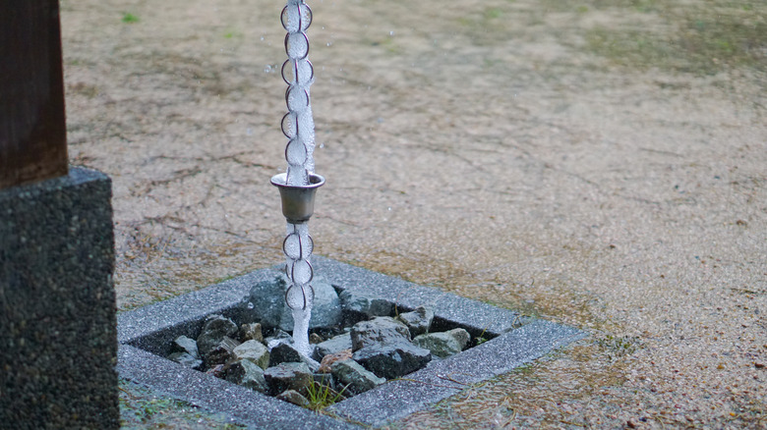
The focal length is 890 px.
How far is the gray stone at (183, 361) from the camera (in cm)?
257.9
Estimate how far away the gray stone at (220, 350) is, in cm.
252.9
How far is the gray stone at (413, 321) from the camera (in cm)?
274.2
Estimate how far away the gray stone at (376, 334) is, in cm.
259.2
